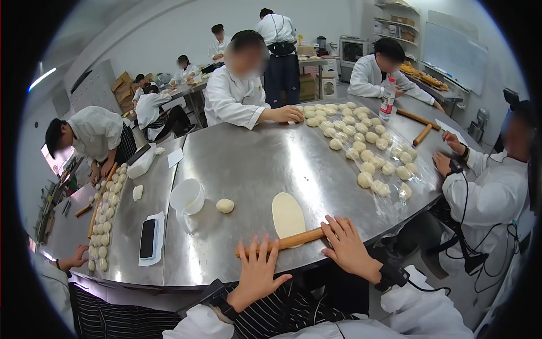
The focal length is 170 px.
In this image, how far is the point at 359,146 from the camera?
589 millimetres

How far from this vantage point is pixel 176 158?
718 mm

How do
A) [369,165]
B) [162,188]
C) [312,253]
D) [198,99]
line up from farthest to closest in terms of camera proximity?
1. [198,99]
2. [162,188]
3. [369,165]
4. [312,253]

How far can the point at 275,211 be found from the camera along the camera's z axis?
47.6 cm

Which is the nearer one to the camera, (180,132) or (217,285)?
(217,285)

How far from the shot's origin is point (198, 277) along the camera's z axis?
35.6 centimetres

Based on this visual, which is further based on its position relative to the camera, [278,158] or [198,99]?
[198,99]

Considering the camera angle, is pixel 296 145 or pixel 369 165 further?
pixel 296 145

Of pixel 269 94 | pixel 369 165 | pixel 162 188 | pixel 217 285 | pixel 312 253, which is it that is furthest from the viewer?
pixel 269 94

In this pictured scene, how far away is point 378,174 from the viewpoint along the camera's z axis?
0.49 metres

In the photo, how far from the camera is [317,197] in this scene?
485 millimetres

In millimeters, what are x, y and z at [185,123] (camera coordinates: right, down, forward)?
(-1228, -635, 1983)

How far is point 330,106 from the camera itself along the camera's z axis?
833mm

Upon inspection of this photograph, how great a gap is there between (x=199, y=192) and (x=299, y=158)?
0.35 meters

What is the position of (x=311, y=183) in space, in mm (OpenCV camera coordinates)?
(103, 35, 523)

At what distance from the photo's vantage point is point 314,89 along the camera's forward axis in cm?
215.7

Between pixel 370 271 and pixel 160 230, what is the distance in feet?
2.00

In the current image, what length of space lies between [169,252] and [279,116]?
2.246ft

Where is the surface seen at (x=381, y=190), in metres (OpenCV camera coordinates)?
(0.313, 0.055, 0.453)

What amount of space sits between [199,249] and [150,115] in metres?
1.66

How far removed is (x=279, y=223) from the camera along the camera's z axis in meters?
0.45

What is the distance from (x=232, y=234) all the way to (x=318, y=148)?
0.44m

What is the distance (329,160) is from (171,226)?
0.60 meters
